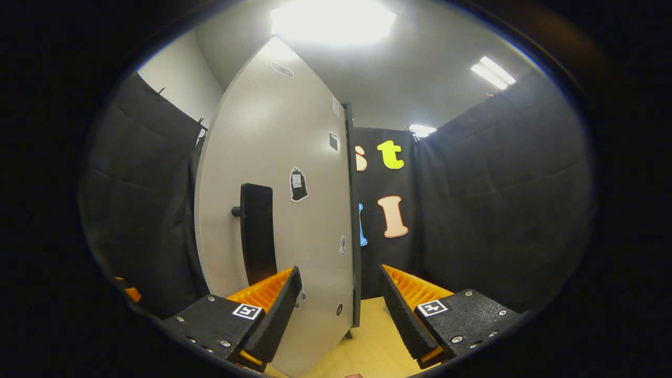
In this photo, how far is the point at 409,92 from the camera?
5.246 ft

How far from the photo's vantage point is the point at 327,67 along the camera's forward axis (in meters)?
1.466

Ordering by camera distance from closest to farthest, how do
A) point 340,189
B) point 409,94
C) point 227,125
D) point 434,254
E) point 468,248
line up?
point 227,125 → point 340,189 → point 468,248 → point 434,254 → point 409,94

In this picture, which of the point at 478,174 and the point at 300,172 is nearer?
the point at 300,172

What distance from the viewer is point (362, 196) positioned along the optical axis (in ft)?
3.349

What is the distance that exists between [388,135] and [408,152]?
230mm

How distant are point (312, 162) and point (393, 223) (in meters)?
0.843

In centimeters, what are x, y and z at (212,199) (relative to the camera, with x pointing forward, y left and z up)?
(12.1, 11.2, -0.6)

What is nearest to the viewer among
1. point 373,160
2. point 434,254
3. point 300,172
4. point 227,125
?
point 227,125

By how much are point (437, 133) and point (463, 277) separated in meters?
1.123

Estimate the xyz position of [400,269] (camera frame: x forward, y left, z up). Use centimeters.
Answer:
(89.0, -40.1, -54.3)

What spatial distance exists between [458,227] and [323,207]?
88.8 cm

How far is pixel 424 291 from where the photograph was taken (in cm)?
8.6

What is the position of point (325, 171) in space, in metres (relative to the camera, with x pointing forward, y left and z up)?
(0.321, 0.021, 0.046)

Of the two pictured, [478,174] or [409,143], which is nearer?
[478,174]

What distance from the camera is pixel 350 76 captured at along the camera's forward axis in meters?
1.567

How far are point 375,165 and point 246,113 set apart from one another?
3.401 feet

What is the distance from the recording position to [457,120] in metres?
0.824

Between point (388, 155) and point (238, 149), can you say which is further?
point (388, 155)

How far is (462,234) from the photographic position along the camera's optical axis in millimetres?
726

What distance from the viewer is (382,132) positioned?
1.254 metres

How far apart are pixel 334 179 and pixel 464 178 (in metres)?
0.879

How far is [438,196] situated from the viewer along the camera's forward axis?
94.0 centimetres
